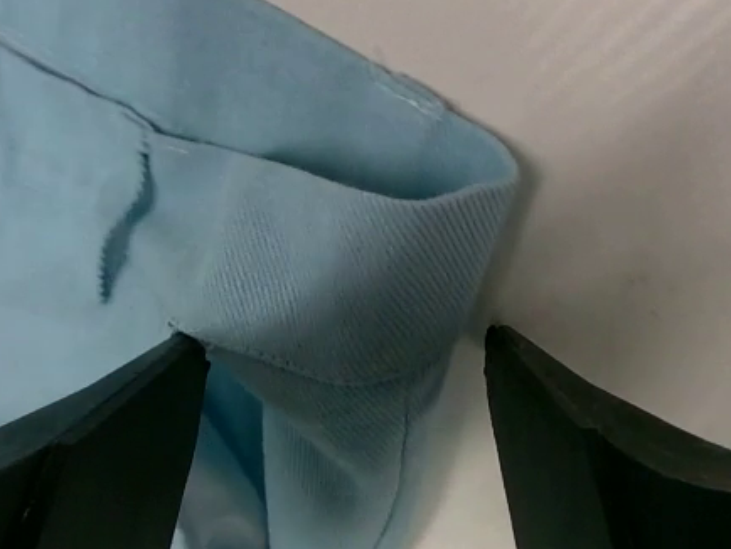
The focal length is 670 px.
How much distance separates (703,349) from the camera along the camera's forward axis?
0.132 metres

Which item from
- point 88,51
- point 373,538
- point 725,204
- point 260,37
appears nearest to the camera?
point 725,204

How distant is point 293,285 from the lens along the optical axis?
0.486 feet

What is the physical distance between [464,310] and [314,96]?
0.057 m

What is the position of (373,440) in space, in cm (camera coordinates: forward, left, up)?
(16.6, -0.2, -4.1)

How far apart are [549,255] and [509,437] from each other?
0.038m

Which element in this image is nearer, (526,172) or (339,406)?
(526,172)

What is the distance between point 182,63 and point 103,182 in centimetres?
4.3

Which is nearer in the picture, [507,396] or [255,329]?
[507,396]

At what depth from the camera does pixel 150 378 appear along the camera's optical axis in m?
0.114

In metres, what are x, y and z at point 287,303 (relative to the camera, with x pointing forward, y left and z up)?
(0.150, 0.018, -0.007)

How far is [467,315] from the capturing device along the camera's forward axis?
14.9 centimetres

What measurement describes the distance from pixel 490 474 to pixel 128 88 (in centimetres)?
13.3

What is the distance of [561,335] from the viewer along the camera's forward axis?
145mm

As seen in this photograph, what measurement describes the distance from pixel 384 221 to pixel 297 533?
4.14 inches

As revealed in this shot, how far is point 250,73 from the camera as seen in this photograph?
0.146m

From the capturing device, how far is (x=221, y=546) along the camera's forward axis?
0.207m

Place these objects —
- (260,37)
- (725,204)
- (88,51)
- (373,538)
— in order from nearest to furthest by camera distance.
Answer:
1. (725,204)
2. (260,37)
3. (88,51)
4. (373,538)

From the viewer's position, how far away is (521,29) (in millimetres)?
118

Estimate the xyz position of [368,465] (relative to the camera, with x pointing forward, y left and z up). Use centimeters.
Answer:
(17.0, -0.1, -4.9)

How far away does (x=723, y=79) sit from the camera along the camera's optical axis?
10.7cm

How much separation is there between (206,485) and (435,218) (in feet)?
0.373

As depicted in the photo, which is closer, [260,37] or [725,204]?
[725,204]
